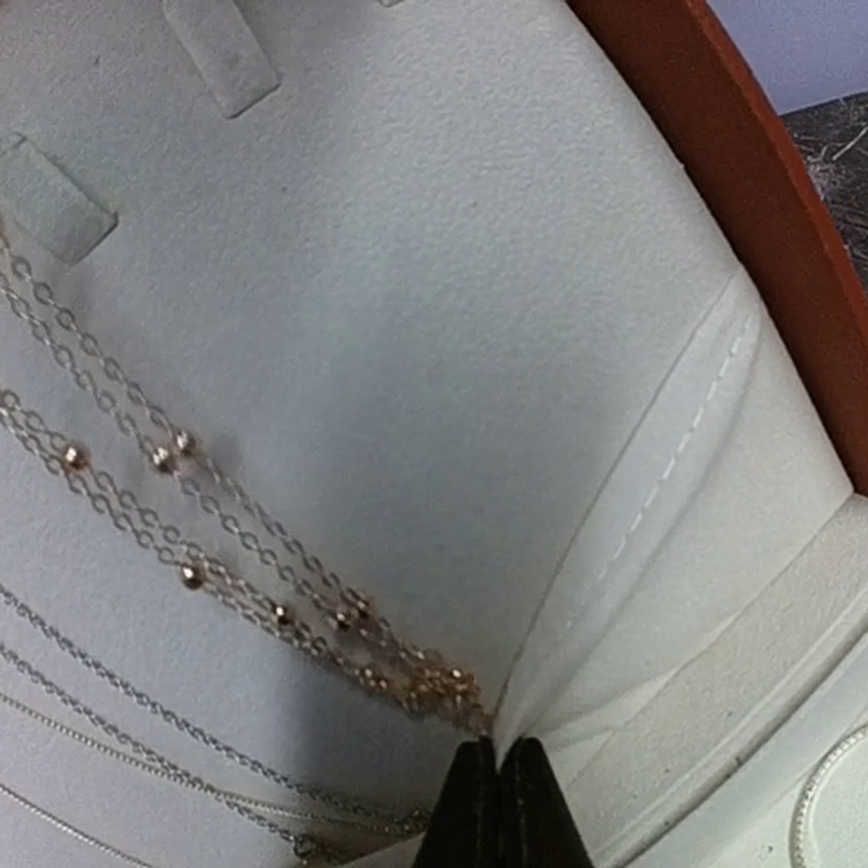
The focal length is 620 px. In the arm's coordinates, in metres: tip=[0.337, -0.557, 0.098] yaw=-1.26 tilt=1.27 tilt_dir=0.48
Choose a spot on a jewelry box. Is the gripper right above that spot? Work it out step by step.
Jewelry box: pixel (489, 279)
Spot straight below the gripper: (644, 825)
Offset right in the image ≈ 0.029 m (measured parallel to the ground, though from here the point appears left of the landing spot)
Offset up in the image ≈ 0.041 m
Image right, in the arm's axes = (cos(yaw), sin(yaw)) = (cos(-1.26), sin(-1.26)) = (0.306, -0.952)
Image up, in the arm's axes = (-sin(yaw), cos(yaw)) = (0.952, 0.306)
Move = offset right · image right + offset up · image up = 0.029 · (0.306, -0.952) + 0.041 · (0.952, 0.306) = (0.048, -0.015) m
Goal = tip + move = (0.337, -0.557) + (0.048, -0.015) = (0.385, -0.572) m
Distance to move = √(0.048² + (-0.015)²) = 0.050 m
Lined up (within 0.02 m)? 0.050 ≥ 0.02, so no
